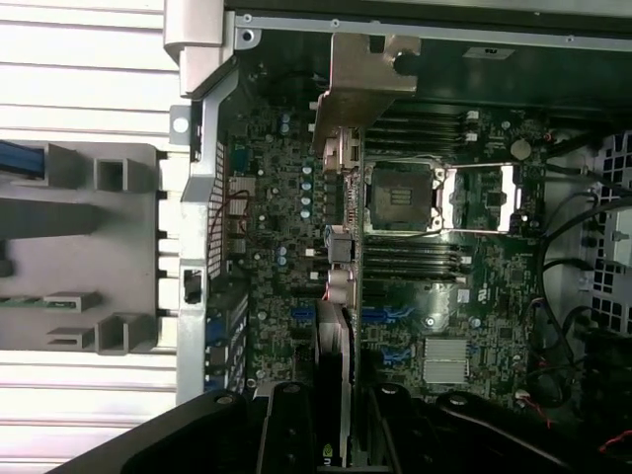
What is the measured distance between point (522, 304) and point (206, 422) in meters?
0.38

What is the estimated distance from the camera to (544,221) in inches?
15.04

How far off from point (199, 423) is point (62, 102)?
410 mm

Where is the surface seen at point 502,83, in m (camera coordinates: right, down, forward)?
(0.153, -0.129, 0.315)

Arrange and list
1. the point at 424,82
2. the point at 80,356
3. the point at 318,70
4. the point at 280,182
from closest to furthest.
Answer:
the point at 318,70 < the point at 424,82 < the point at 280,182 < the point at 80,356

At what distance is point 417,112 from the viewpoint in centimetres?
36.9

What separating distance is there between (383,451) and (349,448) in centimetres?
4.4

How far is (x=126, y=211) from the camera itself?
385mm

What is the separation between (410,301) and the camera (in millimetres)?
382

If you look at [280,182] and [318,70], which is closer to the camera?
[318,70]

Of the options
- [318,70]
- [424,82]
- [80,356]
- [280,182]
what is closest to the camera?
[318,70]

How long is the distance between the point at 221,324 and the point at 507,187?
0.847ft

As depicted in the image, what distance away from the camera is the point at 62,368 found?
39.8 centimetres

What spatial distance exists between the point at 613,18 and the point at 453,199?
17.7 cm

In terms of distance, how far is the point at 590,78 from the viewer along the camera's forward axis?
284 millimetres

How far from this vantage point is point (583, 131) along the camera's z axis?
39.0 cm

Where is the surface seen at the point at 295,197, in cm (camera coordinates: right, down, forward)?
(-1.9, -4.3, 37.3)

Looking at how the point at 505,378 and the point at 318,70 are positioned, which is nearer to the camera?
the point at 318,70

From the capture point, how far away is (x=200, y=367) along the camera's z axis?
22.8 cm

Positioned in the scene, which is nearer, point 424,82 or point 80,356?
point 424,82

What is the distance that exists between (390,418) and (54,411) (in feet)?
1.46

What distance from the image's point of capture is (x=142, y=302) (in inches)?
15.39

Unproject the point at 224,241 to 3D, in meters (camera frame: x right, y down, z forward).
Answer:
(-0.079, 0.000, 0.342)
